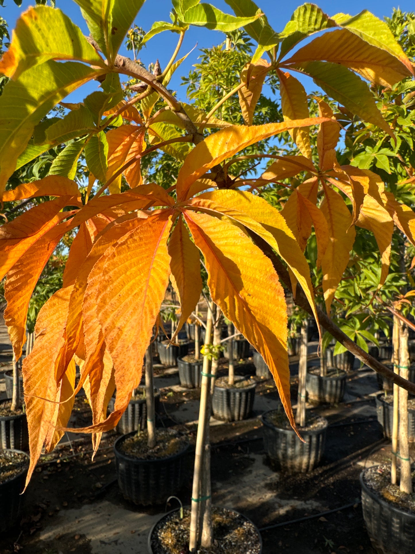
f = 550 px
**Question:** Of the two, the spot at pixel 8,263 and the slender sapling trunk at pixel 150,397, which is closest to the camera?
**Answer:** spot at pixel 8,263

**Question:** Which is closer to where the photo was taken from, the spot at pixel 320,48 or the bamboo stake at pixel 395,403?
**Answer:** spot at pixel 320,48

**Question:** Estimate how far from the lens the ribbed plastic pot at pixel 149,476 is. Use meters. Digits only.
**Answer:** 2.98

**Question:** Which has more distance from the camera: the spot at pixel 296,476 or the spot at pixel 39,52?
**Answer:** spot at pixel 296,476

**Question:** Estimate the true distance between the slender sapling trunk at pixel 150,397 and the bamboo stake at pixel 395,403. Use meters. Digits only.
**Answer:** 1.41

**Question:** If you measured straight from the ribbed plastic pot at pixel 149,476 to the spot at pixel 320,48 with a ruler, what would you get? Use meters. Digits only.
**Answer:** 2.48

